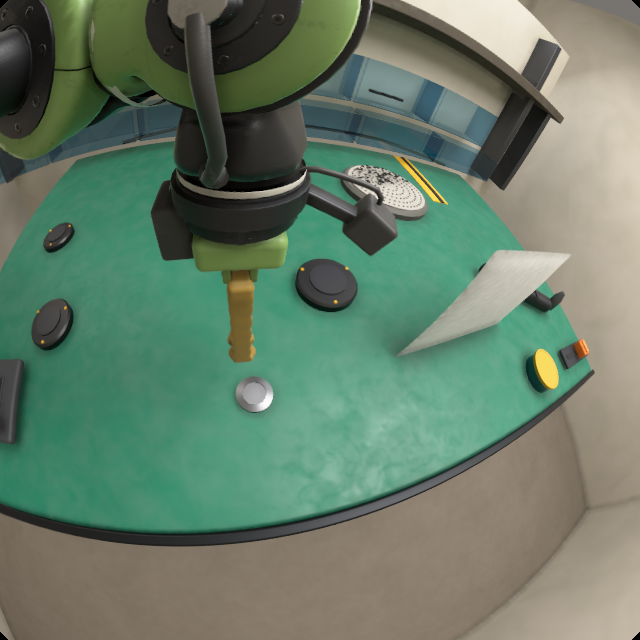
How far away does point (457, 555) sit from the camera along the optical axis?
83.0 centimetres

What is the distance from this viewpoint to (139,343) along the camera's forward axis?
381mm

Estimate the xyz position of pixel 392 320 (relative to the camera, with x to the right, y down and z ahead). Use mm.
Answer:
(145, 1, 525)

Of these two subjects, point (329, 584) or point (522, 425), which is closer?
point (522, 425)

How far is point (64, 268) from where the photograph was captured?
408 millimetres

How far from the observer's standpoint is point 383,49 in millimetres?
754

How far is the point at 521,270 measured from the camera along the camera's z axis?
320 mm

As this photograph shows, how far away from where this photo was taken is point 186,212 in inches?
3.90

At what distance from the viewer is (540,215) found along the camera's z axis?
1546mm

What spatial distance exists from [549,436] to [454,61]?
2395 mm

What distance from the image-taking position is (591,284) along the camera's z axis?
1.208 m

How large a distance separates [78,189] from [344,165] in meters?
0.946

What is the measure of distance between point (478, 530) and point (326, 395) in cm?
135.1

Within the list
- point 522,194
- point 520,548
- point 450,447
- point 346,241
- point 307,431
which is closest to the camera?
point 307,431

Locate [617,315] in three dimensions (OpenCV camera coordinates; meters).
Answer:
(2.019, -0.031, 1.014)

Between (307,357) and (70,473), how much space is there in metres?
0.451

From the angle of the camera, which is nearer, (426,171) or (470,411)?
(470,411)

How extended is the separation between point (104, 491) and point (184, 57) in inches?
18.49

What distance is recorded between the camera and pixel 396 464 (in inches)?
14.67

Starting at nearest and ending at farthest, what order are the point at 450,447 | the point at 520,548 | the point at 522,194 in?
the point at 450,447 < the point at 520,548 < the point at 522,194

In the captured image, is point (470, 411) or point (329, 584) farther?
point (329, 584)

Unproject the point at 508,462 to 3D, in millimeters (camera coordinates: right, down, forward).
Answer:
(1102, 833, 1147)

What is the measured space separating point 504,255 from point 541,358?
1.554ft
